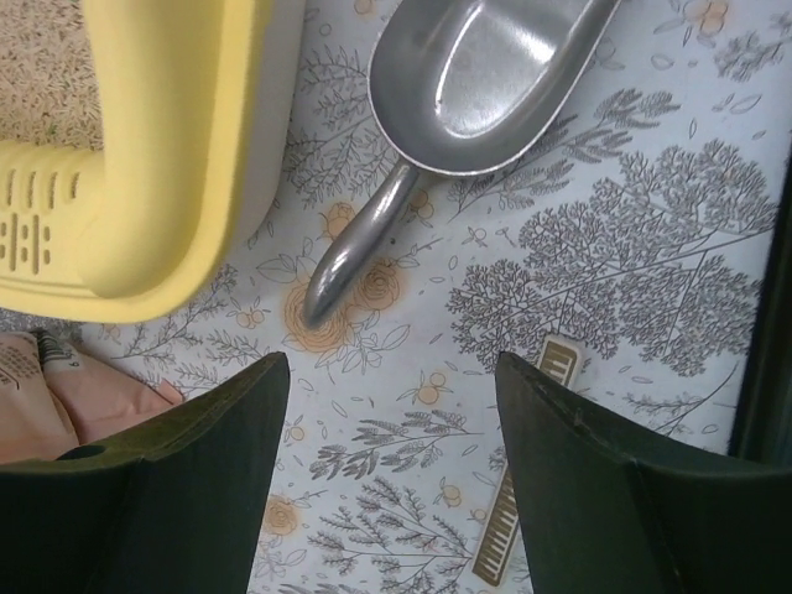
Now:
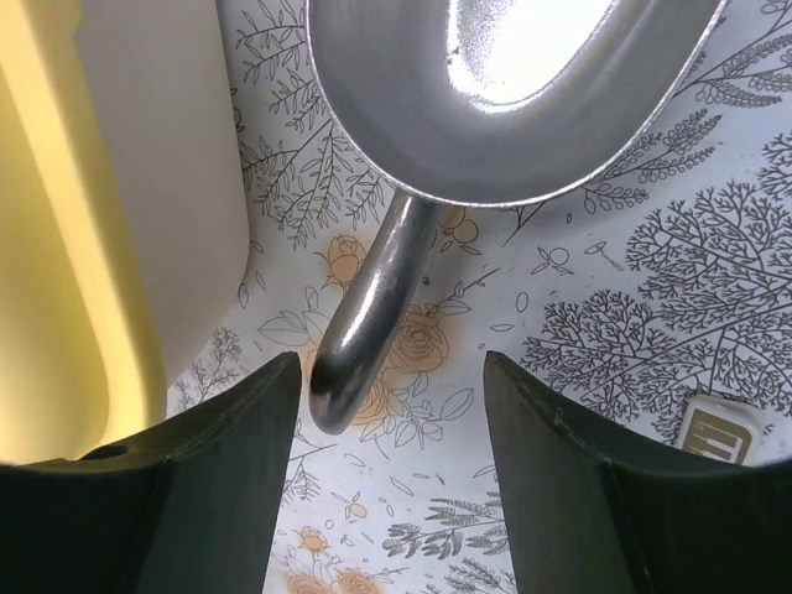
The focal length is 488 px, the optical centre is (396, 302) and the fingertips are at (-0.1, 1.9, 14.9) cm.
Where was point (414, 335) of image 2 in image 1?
[376, 281]
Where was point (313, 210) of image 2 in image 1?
[325, 183]
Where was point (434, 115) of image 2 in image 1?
[424, 131]
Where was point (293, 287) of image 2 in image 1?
[295, 236]
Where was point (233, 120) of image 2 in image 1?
[289, 113]
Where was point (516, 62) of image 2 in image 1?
[473, 114]
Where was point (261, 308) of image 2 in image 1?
[264, 250]
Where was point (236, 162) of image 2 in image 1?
[284, 139]
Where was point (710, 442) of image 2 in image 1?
[555, 363]
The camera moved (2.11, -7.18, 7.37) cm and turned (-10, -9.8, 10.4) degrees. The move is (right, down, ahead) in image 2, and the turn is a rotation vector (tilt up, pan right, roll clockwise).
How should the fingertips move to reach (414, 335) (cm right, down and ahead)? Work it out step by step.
Match in image 1: (376, 281)
Lens distortion: small
With the camera's turn undone = (376, 281) rotated by (10, 9.8, -10.4) degrees = (449, 190)
Disparity in y = 190 - 335 = -145 px
Pixels from centre = 190 - 302 = -112 px
Depth = (focal length × move down - pixels from centre × move ahead) / disparity = (488 × (-7.18) - (-112) × 7.37) / (-145) = (-3503.84 - (-825.44)) / (-145) = -2678.4 / (-145) = 18.5 cm
Right of the camera = (x - centre x) × depth / focal length = (414 - 396) × 18.5 / 488 = 0.7 cm
Down from the camera = (y - centre y) × depth / focal length = (335 - 302) × 18.5 / 488 = 1.3 cm
From the fingertips = (right, down, depth) - fingertips = (0.7, 1.3, 18.5) - (-0.1, 1.9, 14.9) = (0.8, -0.6, 3.6) cm
Would closing now pinch that exact spot? no
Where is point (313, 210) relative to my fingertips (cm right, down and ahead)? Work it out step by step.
Match in image 1: (325, 183)
Lens distortion: small
With the camera's turn undone = (325, 183) rotated by (10, 9.8, -10.4) degrees = (378, 99)
Disparity in y = 99 - 210 = -111 px
Pixels from centre = 99 - 302 = -203 px
Depth = (focal length × move down - pixels from centre × move ahead) / disparity = (488 × (-7.18) - (-203) × 7.37) / (-111) = (-3503.84 - (-1496.11)) / (-111) = -2007.73 / (-111) = 18.1 cm
Right of the camera = (x - centre x) × depth / focal length = (313 - 396) × 18.1 / 488 = -3.1 cm
Down from the camera = (y - centre y) × depth / focal length = (210 - 302) × 18.1 / 488 = -3.4 cm
From the fingertips = (right, down, depth) - fingertips = (-3.1, -3.4, 18.1) - (-0.1, 1.9, 14.9) = (-3.0, -5.3, 3.2) cm
Would closing now pinch that exact spot? no
